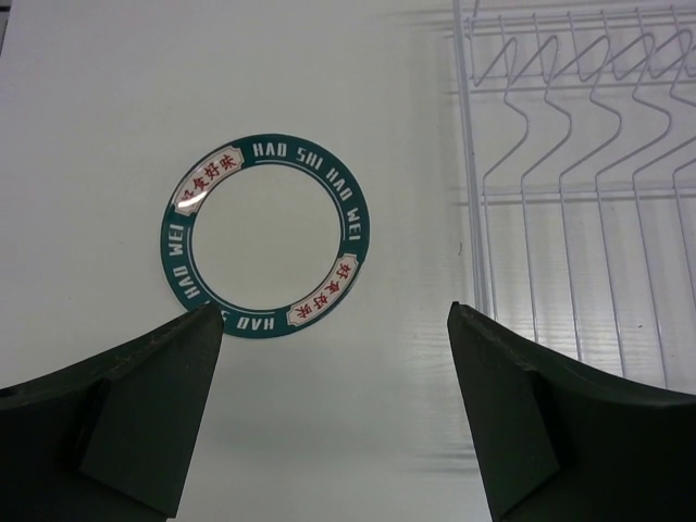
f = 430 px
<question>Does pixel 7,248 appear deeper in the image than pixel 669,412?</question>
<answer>Yes.</answer>
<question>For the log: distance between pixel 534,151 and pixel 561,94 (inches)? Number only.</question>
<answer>2.6</answer>
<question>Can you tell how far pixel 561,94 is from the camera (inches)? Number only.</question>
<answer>15.3</answer>
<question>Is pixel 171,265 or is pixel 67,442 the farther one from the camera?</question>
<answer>pixel 171,265</answer>
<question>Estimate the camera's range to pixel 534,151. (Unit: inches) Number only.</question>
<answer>14.8</answer>
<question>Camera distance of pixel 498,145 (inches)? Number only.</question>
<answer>15.0</answer>
